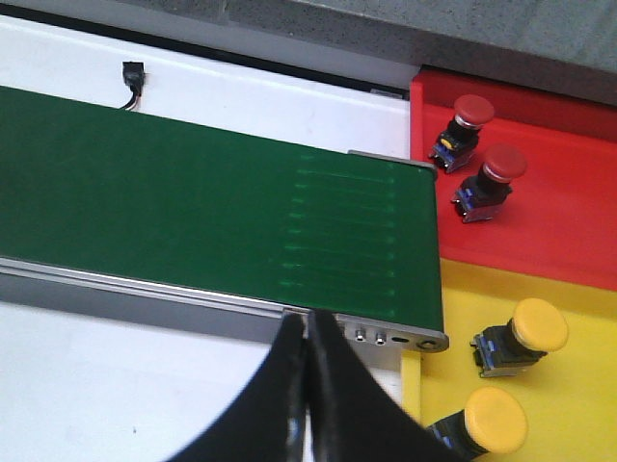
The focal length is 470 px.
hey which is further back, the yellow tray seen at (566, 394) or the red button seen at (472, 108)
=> The red button is more distant.
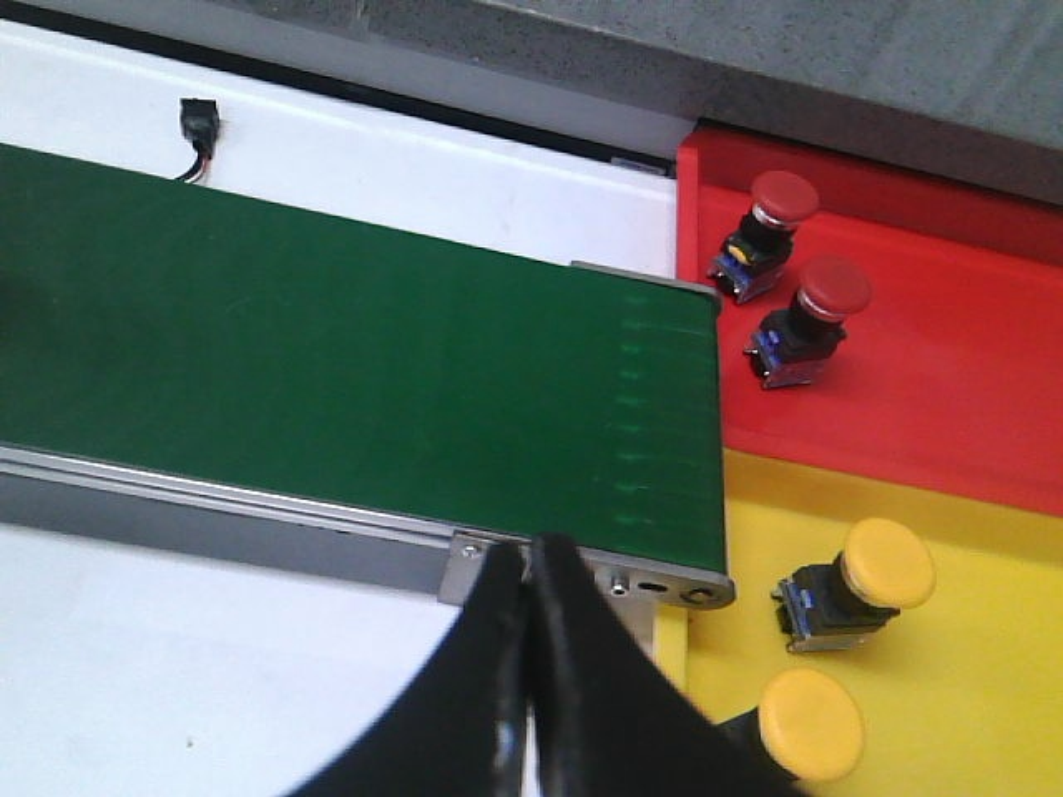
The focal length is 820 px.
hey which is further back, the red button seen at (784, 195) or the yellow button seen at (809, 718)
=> The red button is more distant.
